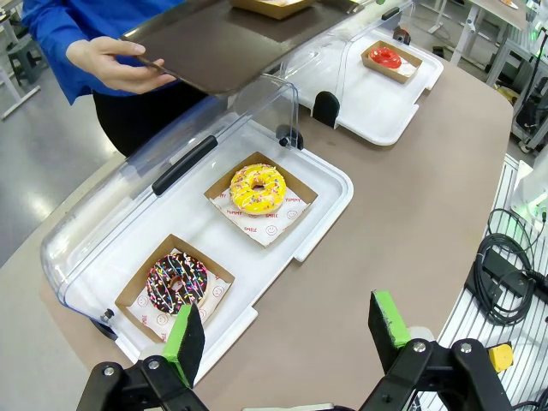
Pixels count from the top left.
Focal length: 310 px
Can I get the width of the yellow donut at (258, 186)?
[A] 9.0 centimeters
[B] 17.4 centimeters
A
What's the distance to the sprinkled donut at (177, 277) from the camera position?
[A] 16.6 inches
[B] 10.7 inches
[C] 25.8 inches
A
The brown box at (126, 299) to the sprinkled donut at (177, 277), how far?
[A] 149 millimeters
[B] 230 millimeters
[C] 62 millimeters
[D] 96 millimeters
D
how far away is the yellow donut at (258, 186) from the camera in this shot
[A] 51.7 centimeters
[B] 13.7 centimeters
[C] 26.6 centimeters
A
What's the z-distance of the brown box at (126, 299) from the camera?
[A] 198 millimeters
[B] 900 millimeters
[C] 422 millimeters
C
